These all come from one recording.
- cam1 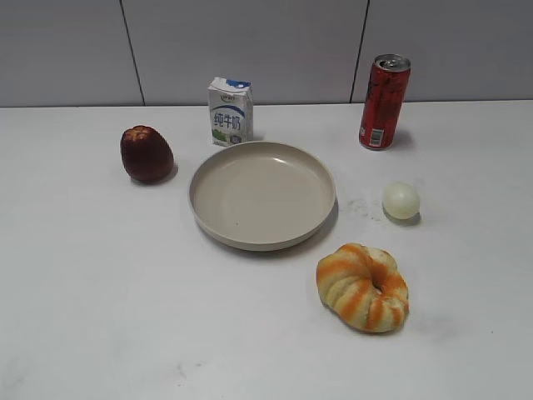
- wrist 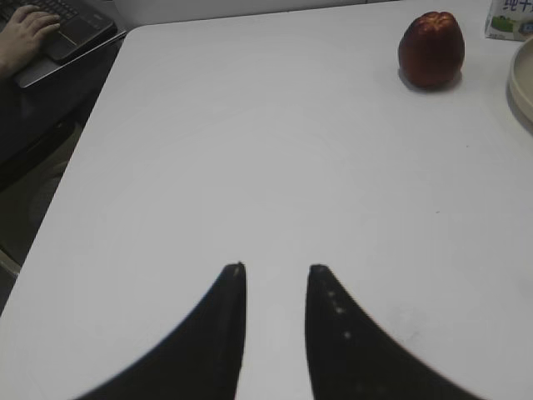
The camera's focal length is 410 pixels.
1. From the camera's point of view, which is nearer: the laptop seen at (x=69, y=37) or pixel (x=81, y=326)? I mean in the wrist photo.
Pixel (x=81, y=326)
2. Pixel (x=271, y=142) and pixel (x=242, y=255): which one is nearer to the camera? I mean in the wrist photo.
Pixel (x=242, y=255)
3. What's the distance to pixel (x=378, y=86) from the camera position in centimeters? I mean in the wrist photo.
About 47.5 cm
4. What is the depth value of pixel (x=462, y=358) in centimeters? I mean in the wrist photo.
About 29.2 cm
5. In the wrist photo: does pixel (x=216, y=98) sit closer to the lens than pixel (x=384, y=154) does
No
